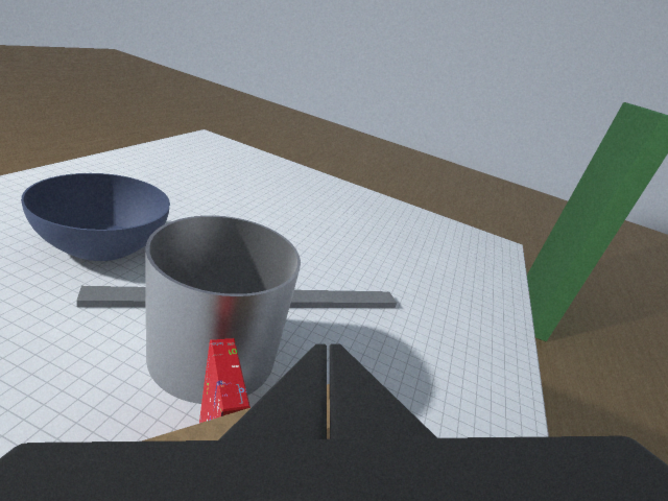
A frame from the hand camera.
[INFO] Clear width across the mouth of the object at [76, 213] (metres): 0.117 m
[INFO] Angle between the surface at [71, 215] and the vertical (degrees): 42°
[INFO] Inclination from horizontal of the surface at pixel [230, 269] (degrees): 88°
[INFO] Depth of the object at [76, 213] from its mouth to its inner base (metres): 0.046 m
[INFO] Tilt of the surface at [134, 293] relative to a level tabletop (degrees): 0°
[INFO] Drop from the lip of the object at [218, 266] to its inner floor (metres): 0.093 m
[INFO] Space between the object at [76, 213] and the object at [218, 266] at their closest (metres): 0.073 m
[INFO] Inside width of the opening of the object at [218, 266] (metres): 0.096 m
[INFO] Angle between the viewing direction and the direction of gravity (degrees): 62°
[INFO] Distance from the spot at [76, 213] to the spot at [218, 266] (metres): 0.194 m
